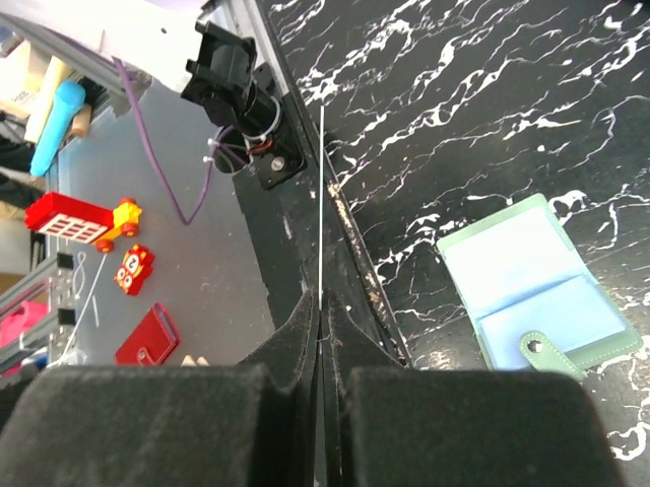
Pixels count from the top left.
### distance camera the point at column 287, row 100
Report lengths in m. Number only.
0.546

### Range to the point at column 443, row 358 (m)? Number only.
0.369

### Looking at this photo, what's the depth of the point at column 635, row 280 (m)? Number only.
0.313

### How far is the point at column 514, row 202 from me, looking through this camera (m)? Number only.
0.371

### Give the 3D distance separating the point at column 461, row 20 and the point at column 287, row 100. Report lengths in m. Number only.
0.235

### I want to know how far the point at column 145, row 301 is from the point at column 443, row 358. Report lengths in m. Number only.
0.439

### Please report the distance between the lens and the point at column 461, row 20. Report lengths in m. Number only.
0.445

